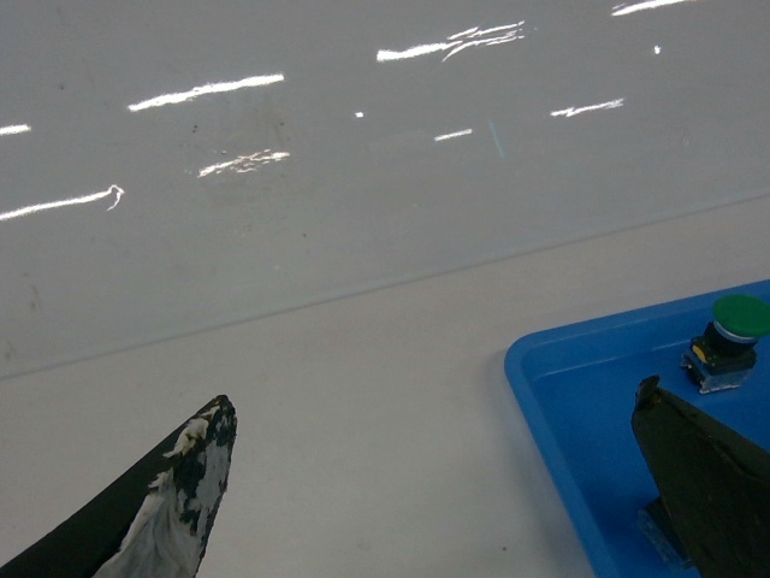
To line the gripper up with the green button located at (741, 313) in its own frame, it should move 22.4 centimeters right and 10.3 centimeters down.
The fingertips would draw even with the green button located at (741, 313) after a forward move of 20.1 centimeters.
